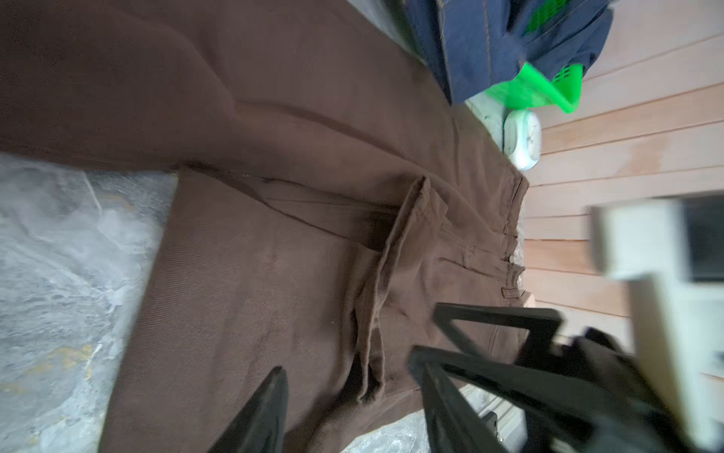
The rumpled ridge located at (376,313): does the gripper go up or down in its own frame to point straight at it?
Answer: down
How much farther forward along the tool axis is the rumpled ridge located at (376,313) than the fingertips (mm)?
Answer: 98 mm
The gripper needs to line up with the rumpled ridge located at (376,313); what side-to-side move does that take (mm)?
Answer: 20 mm right
